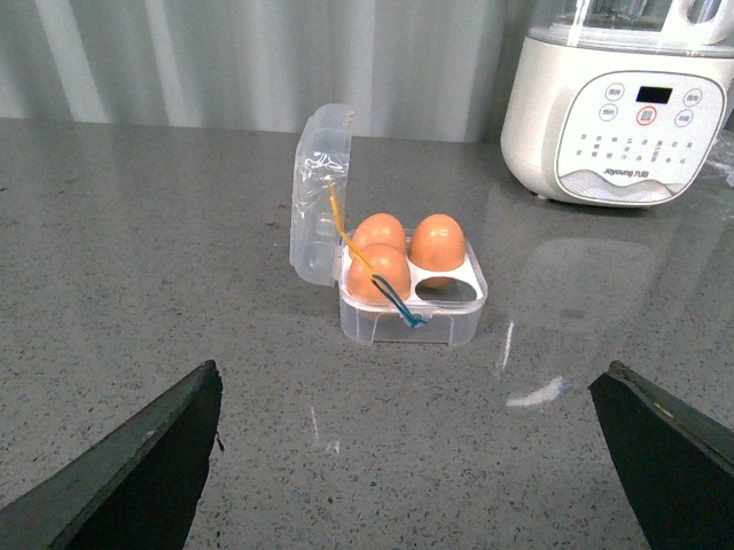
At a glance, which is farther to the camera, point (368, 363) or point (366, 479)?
point (368, 363)

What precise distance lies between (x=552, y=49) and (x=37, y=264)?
20.20 inches

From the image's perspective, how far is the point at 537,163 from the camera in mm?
500

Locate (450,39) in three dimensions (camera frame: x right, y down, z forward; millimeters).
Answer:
(123, -355, 664)

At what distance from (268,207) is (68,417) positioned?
0.952 ft

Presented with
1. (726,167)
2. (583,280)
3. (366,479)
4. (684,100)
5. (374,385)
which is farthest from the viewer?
(726,167)

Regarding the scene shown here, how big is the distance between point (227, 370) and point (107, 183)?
36.7 cm

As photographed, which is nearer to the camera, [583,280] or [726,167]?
[583,280]

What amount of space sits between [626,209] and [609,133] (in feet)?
0.357

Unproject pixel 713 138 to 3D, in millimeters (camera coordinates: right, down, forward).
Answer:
(346, -144, 451)

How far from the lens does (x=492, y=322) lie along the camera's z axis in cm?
33.3

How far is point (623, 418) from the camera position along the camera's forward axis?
9.1 centimetres

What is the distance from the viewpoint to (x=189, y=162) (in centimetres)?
60.2

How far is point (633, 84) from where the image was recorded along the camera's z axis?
426 mm

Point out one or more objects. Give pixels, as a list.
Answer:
- clear four-cell box (447, 327)

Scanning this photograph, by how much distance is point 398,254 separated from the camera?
0.299 m

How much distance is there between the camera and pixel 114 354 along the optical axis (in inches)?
11.25

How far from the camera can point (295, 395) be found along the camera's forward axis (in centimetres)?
26.5
